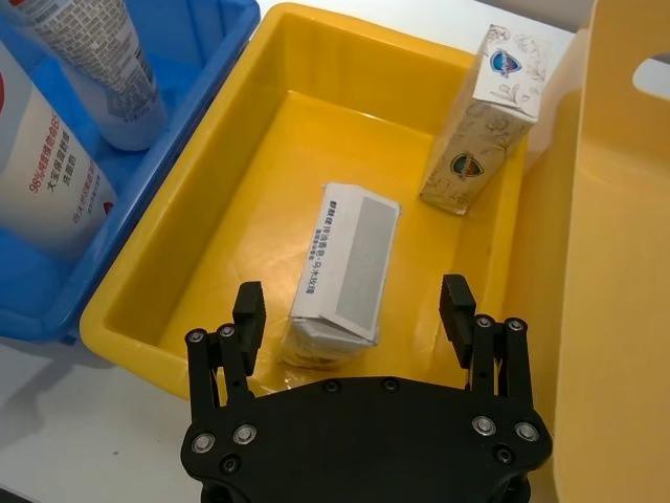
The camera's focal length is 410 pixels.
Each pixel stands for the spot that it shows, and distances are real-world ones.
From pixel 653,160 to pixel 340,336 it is 32.1 centimeters.
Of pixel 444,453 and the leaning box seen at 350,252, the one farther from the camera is the leaning box seen at 350,252.
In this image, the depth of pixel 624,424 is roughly 25.0 centimeters.
